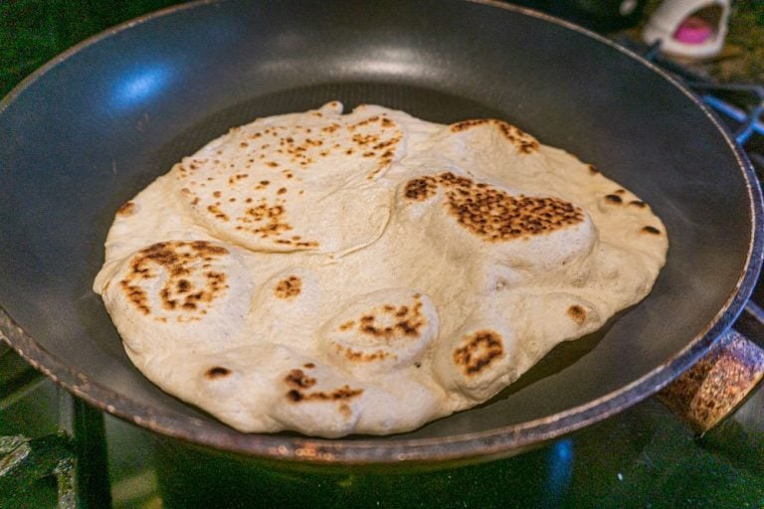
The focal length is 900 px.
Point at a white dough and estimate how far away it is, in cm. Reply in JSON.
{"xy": [368, 268], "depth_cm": 34.7}
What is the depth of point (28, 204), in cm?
35.5
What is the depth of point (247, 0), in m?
0.446
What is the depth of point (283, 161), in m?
0.391
